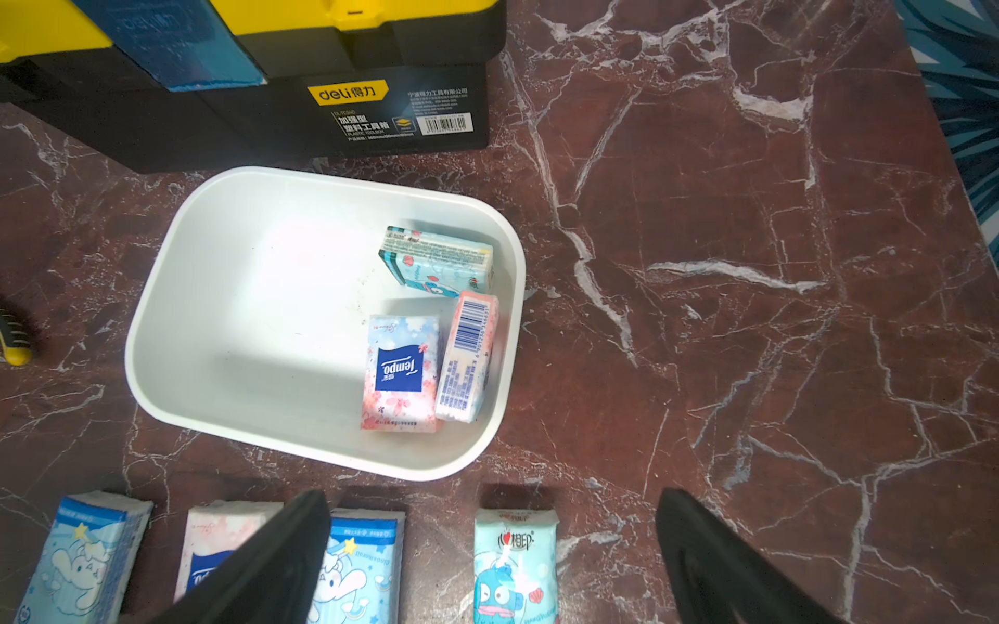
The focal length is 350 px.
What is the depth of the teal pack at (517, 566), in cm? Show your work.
Physical span ≈ 4.9 cm
Opposite edges: (474, 566), (555, 566)
Apparent span = 555 - 474 = 81 px
Distance = focal length * physical span / apparent span = 350 * 4.9 / 81 = 21.2 cm
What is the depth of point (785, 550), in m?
0.232
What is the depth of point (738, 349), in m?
0.262
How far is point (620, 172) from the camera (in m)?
0.300
